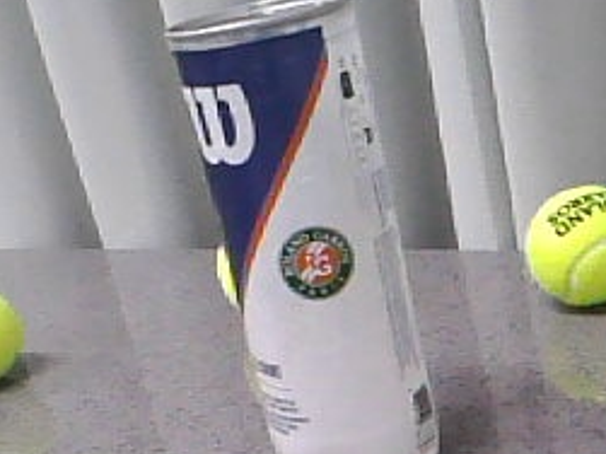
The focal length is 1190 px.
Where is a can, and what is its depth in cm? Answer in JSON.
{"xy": [276, 92], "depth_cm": 41.8}
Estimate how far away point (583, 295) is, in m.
0.65
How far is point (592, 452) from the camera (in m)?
0.51
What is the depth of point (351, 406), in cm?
47.6
